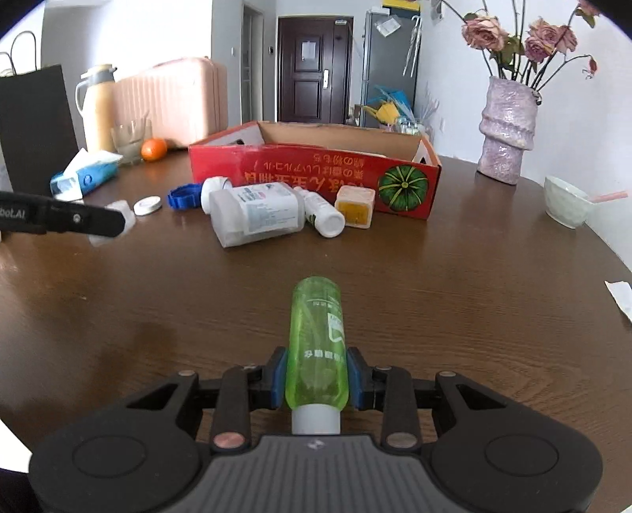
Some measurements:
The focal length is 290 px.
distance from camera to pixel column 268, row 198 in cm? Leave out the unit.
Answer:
26.7
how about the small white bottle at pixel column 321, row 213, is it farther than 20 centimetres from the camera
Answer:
Yep.
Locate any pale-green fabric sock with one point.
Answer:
No pale-green fabric sock visible.
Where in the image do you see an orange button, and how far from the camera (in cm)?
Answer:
Not in frame.
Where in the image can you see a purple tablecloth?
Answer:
Not found.
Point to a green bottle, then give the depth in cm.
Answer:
column 317, row 347, 12.7 centimetres
